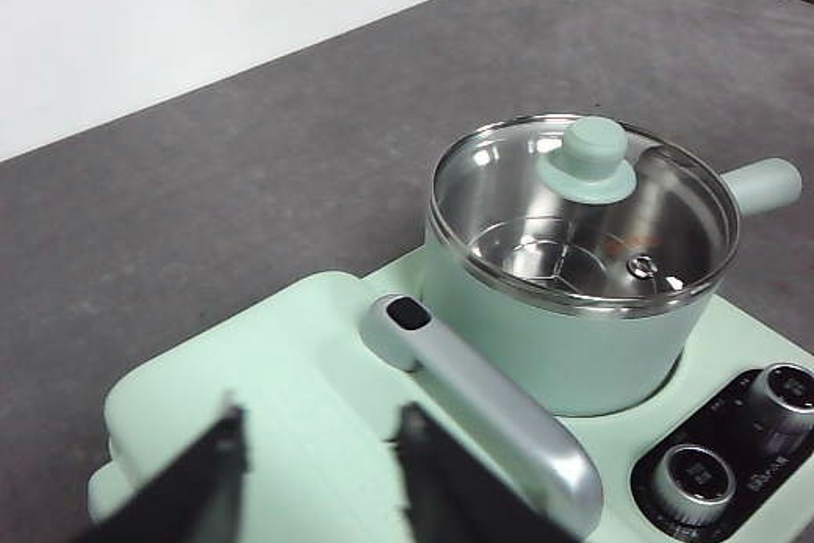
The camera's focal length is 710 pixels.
Left of the end effector or right of it, where's the chrome handle at x=489, y=415?
[a] right [b] left
[a] right
Is the gap between the fingertips and the green knob at x=594, y=158 smaller than 70 centimeters?
[a] Yes [b] No
[a] Yes
remaining gripper advance to the chrome handle at x=489, y=415?
[a] 16 centimeters [b] 9 centimeters
[a] 16 centimeters
